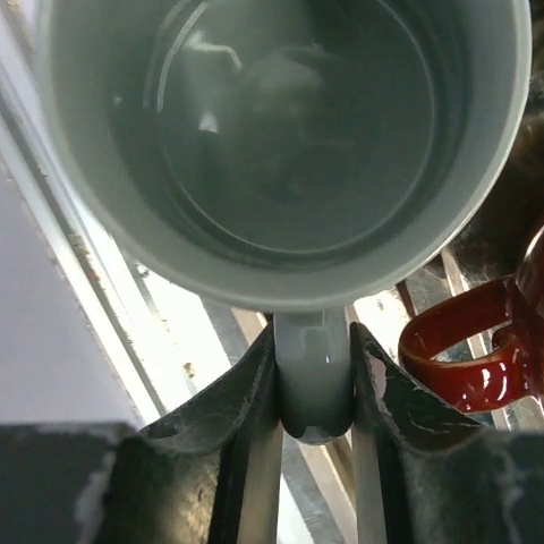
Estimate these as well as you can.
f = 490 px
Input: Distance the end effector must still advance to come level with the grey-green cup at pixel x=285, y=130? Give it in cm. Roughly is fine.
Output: 4 centimetres.
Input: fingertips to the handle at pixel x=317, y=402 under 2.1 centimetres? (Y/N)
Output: N.
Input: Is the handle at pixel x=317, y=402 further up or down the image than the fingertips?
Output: Down.
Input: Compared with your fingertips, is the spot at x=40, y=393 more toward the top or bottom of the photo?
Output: Bottom.
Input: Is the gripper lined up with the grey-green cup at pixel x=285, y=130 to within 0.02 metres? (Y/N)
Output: N.
